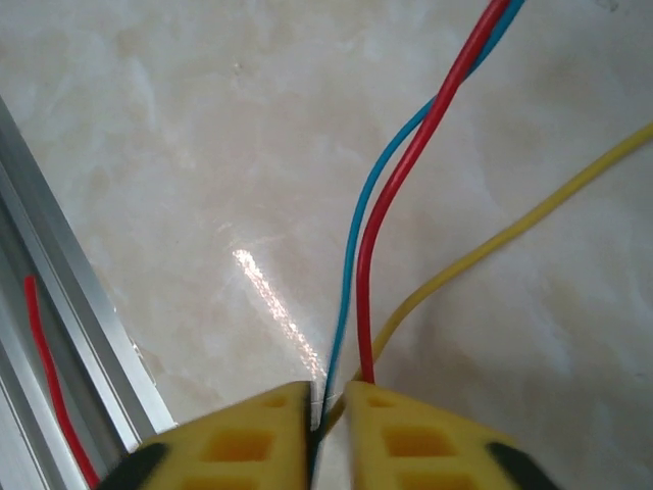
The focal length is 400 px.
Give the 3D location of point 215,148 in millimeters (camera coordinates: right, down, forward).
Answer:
(-37, -34, 135)

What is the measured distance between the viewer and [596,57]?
0.102m

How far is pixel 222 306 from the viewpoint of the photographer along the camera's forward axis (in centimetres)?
13.1

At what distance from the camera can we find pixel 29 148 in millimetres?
161

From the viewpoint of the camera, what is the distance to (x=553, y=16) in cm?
10.5

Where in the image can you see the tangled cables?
(365, 286)

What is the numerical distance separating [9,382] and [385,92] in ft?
0.599

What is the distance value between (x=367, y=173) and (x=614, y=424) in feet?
0.294

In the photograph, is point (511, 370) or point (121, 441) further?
point (121, 441)

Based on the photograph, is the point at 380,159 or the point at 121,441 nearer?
the point at 380,159

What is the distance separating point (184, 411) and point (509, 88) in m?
0.140

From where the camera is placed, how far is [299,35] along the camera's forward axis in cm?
12.7

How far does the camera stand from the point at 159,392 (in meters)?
0.136

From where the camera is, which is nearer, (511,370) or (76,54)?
(511,370)

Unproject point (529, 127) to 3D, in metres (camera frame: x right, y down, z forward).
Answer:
(0.054, -0.032, 0.106)

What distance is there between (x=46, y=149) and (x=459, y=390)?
0.174 meters

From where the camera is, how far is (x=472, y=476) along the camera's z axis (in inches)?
2.18

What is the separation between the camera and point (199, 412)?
0.131 metres
